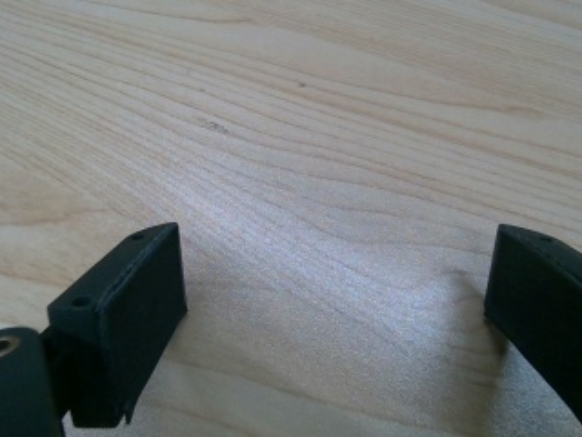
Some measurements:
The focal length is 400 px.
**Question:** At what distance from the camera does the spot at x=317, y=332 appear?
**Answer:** Maybe 9.8 cm.

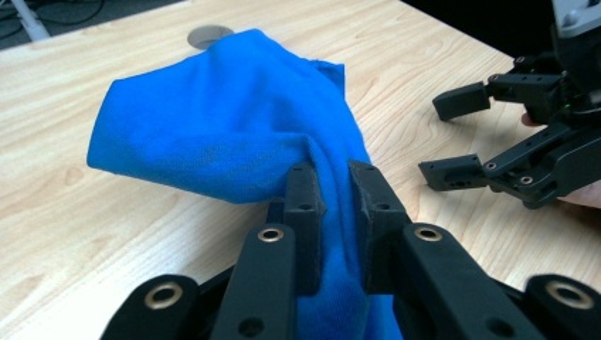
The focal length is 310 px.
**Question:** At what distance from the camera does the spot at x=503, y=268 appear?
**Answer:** Maybe 19.4 cm.

